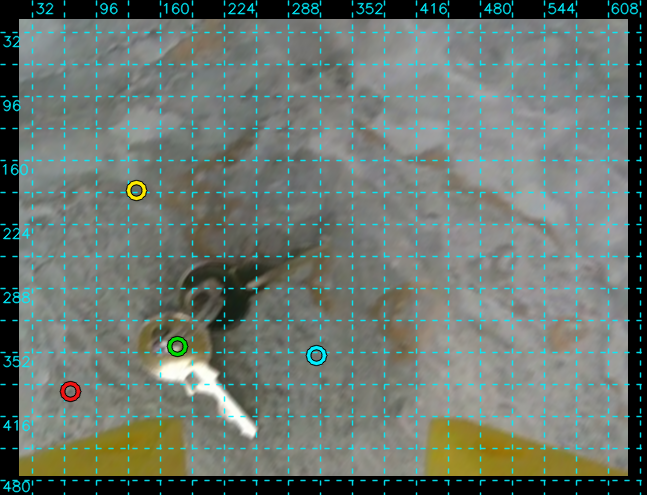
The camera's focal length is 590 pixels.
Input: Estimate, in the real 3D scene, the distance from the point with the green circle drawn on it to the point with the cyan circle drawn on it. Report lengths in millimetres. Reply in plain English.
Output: From the point with the green circle drawn on it to the point with the cyan circle drawn on it it is 27 mm.
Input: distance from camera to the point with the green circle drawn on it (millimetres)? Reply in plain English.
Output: The point with the green circle drawn on it is at a depth of 108 mm.
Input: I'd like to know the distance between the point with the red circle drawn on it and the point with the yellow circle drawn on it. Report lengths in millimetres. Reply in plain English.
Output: Measured in 3D, the distance from the point with the red circle drawn on it to the point with the yellow circle drawn on it is 40 mm.
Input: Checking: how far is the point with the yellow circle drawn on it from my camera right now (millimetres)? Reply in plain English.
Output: The camera sees the point with the yellow circle drawn on it at a depth of 105 mm.
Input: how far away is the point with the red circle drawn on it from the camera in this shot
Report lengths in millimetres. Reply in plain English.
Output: The camera sees the point with the red circle drawn on it at a depth of 109 mm.
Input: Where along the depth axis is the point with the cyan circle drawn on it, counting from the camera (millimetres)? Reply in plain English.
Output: The estimated depth of the point with the cyan circle drawn on it from the camera is 115 mm.
